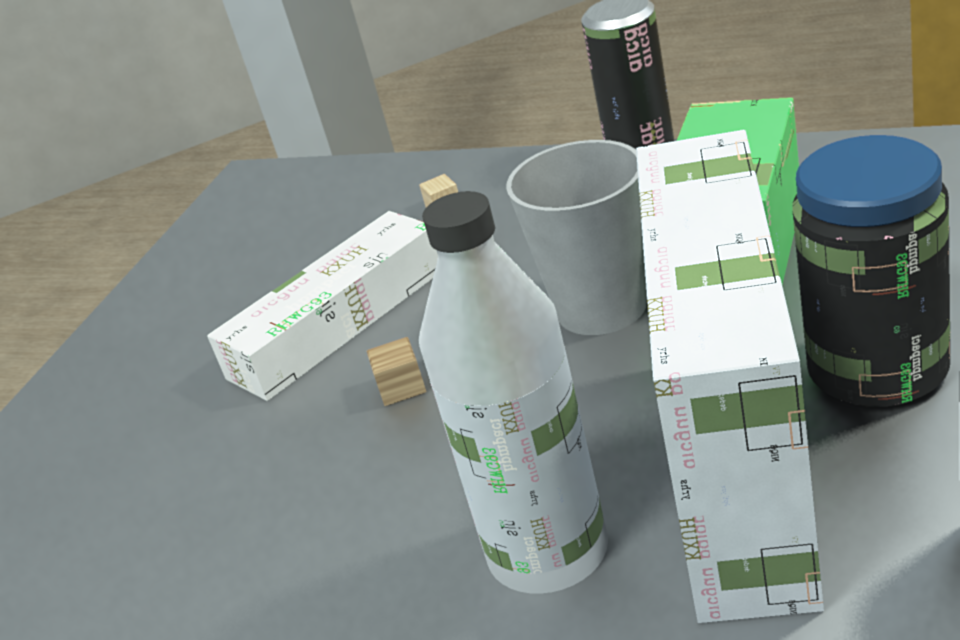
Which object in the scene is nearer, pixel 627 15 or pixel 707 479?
pixel 707 479

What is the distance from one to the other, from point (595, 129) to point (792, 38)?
0.60 metres

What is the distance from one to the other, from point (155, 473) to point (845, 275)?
1.437 feet

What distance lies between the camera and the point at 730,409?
1.677 ft

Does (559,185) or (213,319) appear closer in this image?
(559,185)

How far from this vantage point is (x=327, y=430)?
0.78m

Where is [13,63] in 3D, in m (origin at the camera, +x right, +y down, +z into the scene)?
(-1.201, -0.660, 3.166)

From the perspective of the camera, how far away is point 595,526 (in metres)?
0.62

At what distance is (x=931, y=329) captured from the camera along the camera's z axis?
65.2 centimetres

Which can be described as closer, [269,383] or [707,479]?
[707,479]

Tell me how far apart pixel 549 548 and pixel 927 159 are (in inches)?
10.85

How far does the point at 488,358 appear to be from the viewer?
0.54 metres

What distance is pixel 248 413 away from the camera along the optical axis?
0.81 meters

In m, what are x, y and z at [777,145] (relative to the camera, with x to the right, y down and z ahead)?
(0.189, -0.111, 0.781)

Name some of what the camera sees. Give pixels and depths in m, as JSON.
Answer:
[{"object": "jar", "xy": [874, 269], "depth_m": 0.624}, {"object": "box", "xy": [727, 382], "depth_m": 0.503}]

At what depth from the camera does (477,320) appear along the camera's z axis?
54.1 cm

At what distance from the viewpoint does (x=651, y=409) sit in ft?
2.38

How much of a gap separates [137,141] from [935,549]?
3.08 meters
